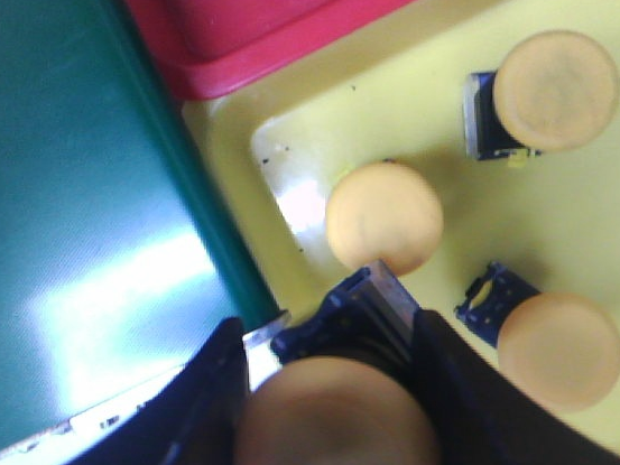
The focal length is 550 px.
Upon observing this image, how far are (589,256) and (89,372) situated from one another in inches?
8.25

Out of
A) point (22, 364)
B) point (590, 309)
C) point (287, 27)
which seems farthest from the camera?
point (287, 27)

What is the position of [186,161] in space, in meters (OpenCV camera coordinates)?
(-0.043, -0.024, 0.191)

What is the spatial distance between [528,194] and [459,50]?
0.072m

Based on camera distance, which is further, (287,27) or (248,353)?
(287,27)

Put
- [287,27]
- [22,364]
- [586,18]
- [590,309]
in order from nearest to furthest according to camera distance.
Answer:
[590,309]
[22,364]
[287,27]
[586,18]

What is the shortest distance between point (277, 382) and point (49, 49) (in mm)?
149

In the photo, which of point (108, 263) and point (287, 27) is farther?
point (287, 27)

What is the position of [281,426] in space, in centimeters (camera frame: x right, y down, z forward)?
(-0.4, 3.1, 8.9)

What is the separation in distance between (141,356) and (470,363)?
13.2cm

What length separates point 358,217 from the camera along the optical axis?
176 millimetres

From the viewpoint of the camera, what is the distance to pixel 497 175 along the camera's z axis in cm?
24.7

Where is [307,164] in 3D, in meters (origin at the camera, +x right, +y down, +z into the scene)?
(-0.001, -0.031, 0.252)

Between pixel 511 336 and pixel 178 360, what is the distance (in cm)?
11.0

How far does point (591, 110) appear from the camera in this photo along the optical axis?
0.170 m

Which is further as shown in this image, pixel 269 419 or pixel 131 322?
pixel 131 322

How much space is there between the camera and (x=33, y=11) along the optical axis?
0.185 metres

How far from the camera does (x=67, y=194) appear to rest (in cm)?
19.0

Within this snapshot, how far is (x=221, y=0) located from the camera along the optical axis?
250mm

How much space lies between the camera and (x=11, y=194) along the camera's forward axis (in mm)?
190

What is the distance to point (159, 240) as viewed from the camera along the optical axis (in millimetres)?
189

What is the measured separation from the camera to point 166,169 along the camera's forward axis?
0.619 feet

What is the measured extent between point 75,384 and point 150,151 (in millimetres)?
83
